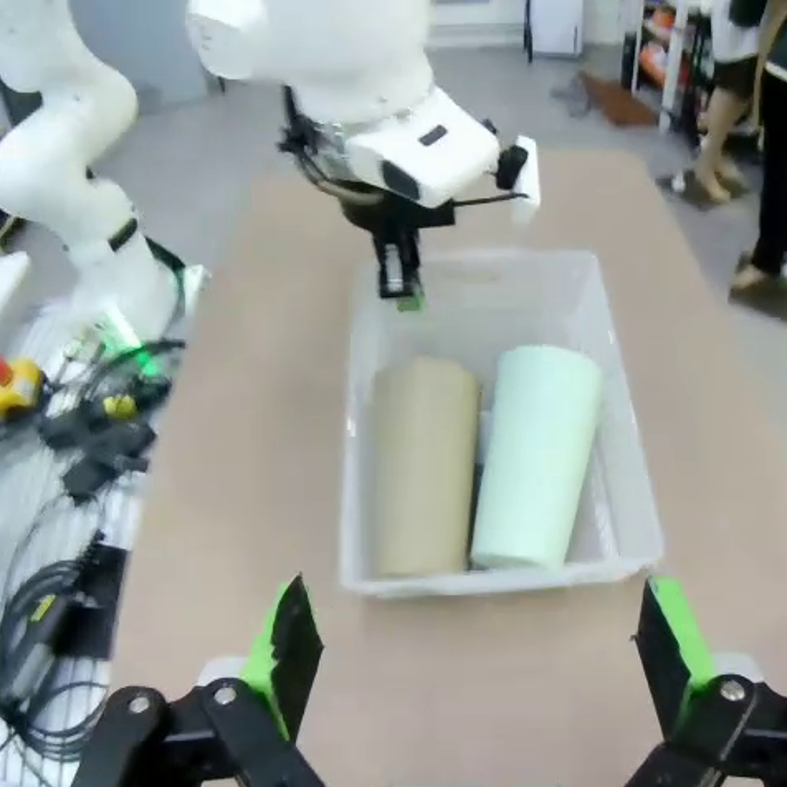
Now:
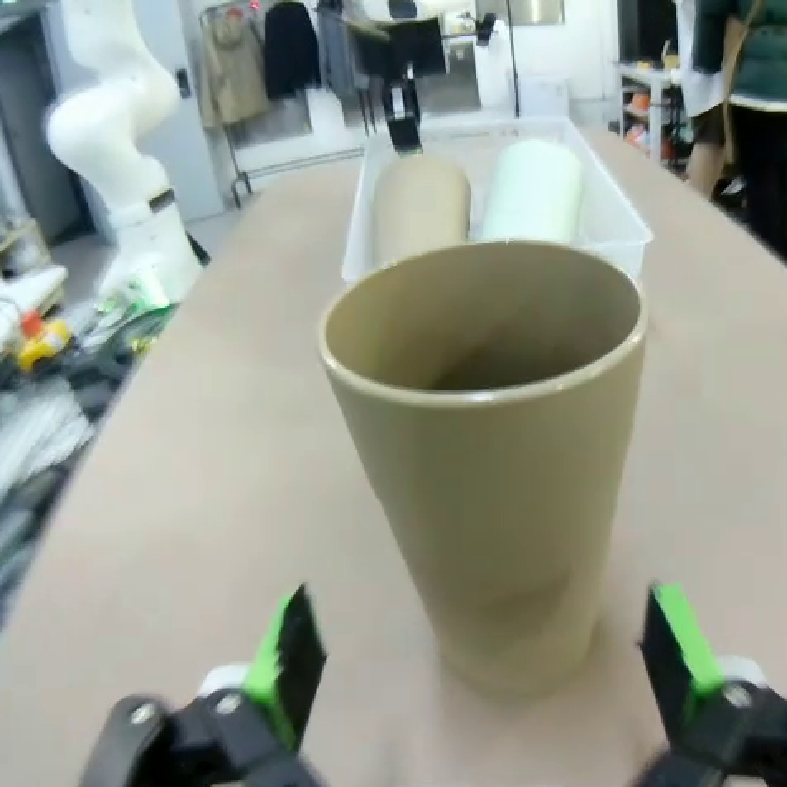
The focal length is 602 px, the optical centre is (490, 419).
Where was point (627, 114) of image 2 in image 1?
[646, 30]
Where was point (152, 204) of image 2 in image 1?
[112, 243]
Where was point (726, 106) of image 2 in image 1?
[760, 66]
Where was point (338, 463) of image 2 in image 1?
[348, 758]
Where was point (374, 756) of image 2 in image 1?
out of view
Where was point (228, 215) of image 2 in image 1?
[212, 108]
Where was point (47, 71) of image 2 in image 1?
out of view
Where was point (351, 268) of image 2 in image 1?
[346, 567]
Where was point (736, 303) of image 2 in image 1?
[735, 557]
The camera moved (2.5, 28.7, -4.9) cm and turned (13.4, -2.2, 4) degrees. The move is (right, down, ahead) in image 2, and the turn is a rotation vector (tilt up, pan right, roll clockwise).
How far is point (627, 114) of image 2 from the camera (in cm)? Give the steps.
Same point in image 1: (646, 30)
Lens distortion: too large to triangulate
Estimated depth ≈ 296.2 cm
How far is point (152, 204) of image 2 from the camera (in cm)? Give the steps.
Same point in image 1: (112, 243)
Lens distortion: too large to triangulate
Estimated depth ≈ 76.6 cm
